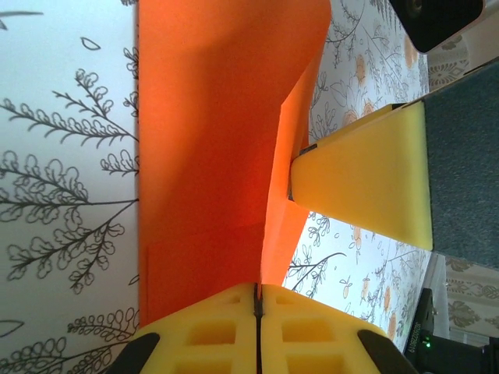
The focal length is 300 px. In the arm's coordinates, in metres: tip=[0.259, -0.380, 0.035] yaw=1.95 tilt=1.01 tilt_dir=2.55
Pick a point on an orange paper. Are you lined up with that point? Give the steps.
Orange paper: at (228, 68)
Where the gripper would land if it went straight down: (222, 290)
Gap right in the picture ≈ 0.002 m
Gap up in the picture ≈ 0.077 m
Picture right, in the arm's axes = (cos(yaw), sin(yaw)) = (cos(1.95), sin(1.95)) = (-0.370, 0.929)
Picture up, in the arm's axes = (-sin(yaw), cos(yaw)) = (-0.929, -0.370)
Move = gap right × picture right + gap up × picture up = 0.002 × (-0.370, 0.929) + 0.077 × (-0.929, -0.370) = (-0.072, -0.027) m
New position = tip + move = (0.259, -0.380) + (-0.072, -0.027) = (0.187, -0.407) m
Length of the move = √((-0.072)² + (-0.027)²) = 0.077 m
Lined up (within 0.02 m)? 0.077 ≥ 0.02, so no
